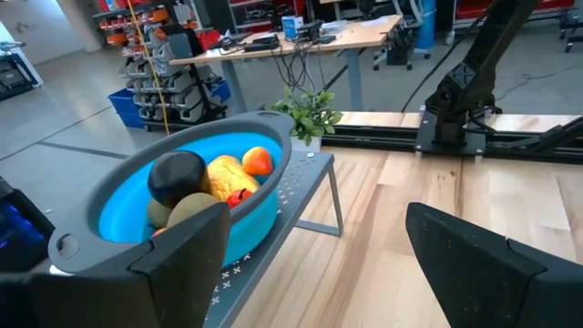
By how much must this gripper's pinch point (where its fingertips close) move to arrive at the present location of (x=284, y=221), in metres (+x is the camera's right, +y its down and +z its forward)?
(-0.020, 0.038, 0.199)

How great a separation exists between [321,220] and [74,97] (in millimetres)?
5796

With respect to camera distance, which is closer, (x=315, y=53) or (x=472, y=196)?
(x=472, y=196)

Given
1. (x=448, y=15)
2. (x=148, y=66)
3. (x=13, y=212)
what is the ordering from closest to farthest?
(x=13, y=212), (x=148, y=66), (x=448, y=15)

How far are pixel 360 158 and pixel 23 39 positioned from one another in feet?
22.300

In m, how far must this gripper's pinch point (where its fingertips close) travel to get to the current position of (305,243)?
0.382

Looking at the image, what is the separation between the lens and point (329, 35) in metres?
2.007

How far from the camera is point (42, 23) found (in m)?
5.100

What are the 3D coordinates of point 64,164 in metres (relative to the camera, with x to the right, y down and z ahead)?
(-2.357, -0.025, 2.995)

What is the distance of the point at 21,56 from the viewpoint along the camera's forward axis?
5.003 metres

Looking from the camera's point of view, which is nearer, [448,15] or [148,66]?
[148,66]

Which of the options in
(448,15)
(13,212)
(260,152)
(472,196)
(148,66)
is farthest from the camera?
(448,15)

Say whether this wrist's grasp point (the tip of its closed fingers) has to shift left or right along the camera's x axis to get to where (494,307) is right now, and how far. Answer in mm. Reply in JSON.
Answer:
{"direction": "right", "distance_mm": 36}

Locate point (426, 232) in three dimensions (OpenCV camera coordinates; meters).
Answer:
(0.042, 0.021, 0.094)

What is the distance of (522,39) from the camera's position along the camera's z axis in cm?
336.7

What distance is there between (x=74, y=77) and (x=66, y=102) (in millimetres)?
874

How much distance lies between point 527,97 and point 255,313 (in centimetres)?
284.5

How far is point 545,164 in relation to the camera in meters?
0.511

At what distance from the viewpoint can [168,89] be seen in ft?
9.328

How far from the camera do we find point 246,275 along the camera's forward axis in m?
0.261

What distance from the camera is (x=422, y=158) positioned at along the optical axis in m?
0.595

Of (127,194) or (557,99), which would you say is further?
(557,99)

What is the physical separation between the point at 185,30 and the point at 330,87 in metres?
1.568

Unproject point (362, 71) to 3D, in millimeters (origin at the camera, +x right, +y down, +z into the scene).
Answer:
(806, -1129, 3485)

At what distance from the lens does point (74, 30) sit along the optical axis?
532.8cm

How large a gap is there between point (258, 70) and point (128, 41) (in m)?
1.662

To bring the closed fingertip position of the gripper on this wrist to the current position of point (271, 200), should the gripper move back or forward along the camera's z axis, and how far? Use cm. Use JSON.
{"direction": "forward", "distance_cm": 15.8}
